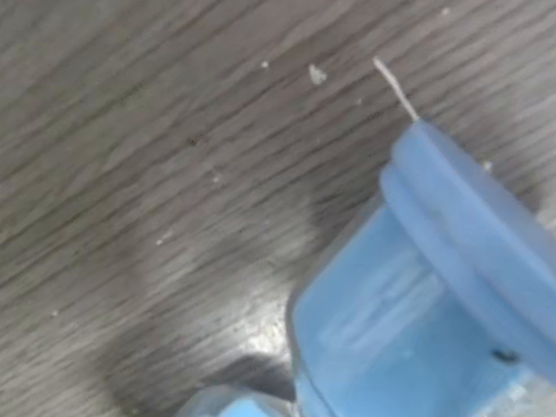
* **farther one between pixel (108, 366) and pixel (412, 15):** Pixel (108, 366).
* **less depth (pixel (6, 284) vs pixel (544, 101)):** Pixel (544, 101).
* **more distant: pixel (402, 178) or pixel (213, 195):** Pixel (213, 195).
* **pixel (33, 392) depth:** 5 in.
